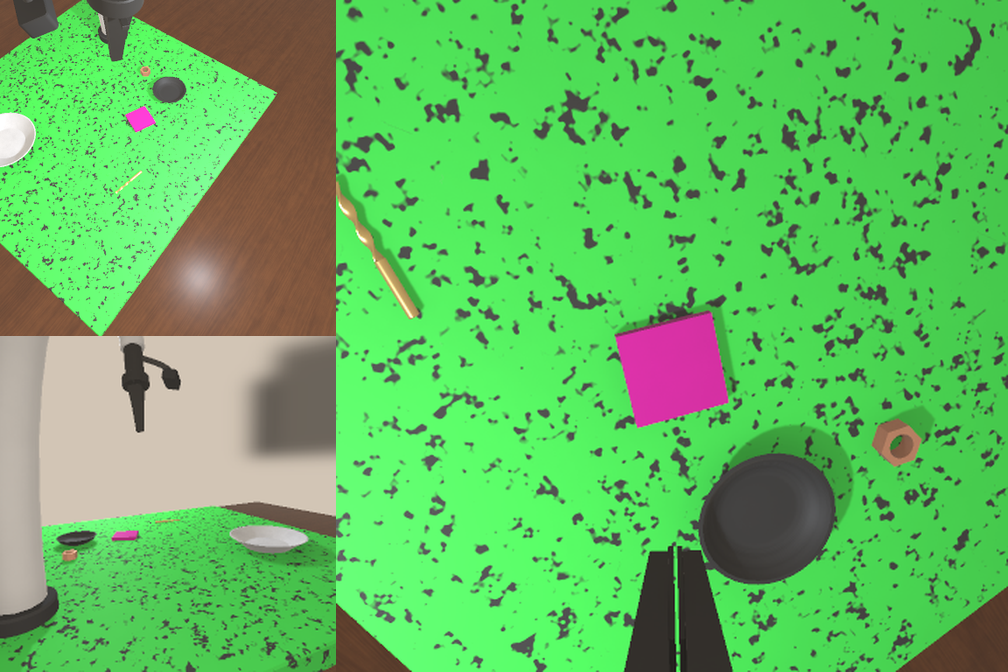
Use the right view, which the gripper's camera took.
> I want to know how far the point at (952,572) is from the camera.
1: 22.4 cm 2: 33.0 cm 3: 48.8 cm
3
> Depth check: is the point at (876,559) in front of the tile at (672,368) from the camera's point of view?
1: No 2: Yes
1
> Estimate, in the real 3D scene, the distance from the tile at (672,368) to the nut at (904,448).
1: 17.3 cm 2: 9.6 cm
1
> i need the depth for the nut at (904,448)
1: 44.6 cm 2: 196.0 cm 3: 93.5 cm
1
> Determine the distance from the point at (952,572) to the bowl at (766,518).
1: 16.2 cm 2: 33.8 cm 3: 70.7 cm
1
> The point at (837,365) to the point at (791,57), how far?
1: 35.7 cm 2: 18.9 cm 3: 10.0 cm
2
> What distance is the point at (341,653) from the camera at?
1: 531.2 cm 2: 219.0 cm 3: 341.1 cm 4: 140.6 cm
4
